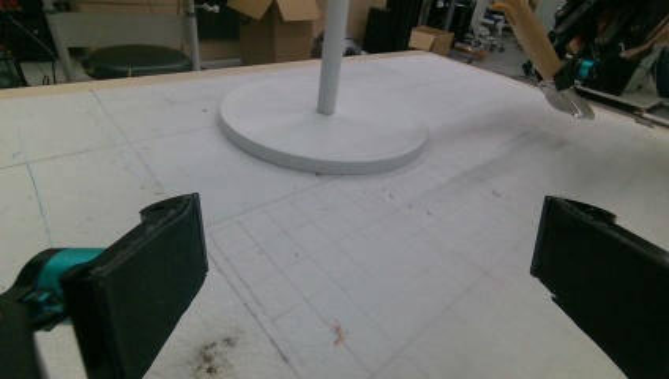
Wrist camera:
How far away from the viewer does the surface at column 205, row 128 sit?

31.6 cm, roughly.

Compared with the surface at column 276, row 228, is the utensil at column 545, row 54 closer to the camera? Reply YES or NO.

NO.

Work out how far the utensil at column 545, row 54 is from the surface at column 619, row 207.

Estimated: 15.8 cm.

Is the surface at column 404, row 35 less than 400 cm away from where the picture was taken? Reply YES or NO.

YES.

